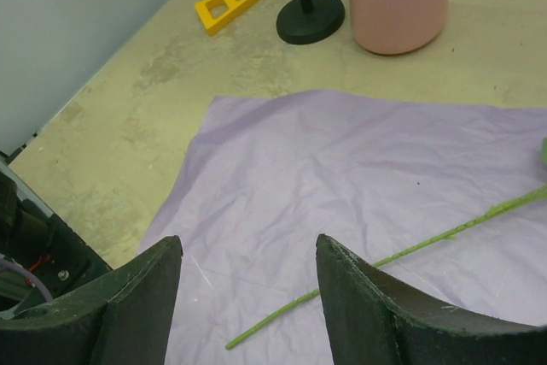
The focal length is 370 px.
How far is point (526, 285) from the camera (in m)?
0.330
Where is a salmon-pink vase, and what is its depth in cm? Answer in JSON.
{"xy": [397, 14], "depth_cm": 45.2}
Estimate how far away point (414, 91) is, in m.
0.470
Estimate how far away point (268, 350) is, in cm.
37.4
